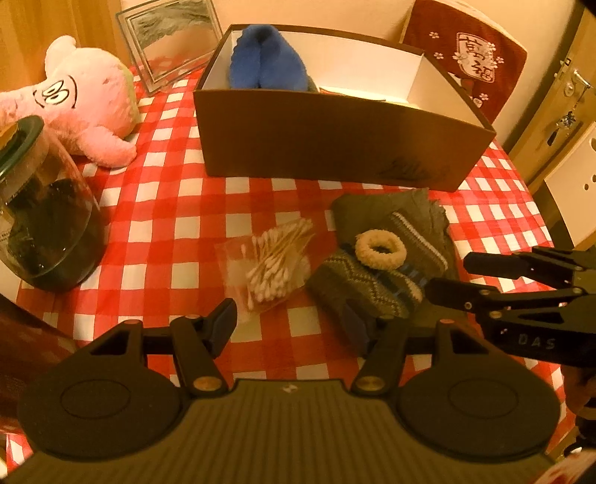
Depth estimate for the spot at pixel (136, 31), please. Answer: 0.316 m.
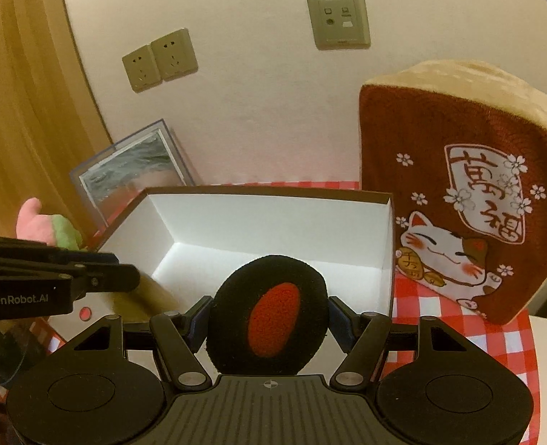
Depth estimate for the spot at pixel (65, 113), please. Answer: 0.424 m.
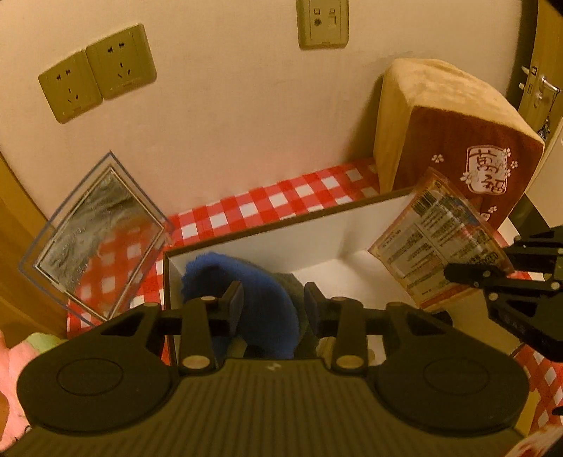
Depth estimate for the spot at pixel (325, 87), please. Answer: 0.391 m.
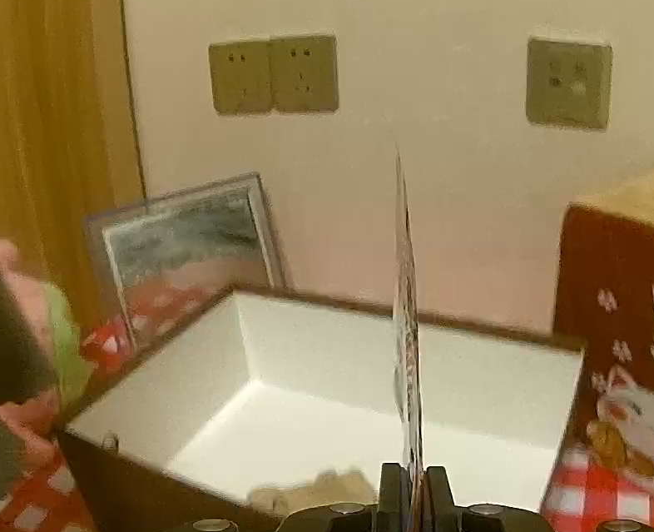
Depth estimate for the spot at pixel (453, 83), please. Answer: 0.632 m.
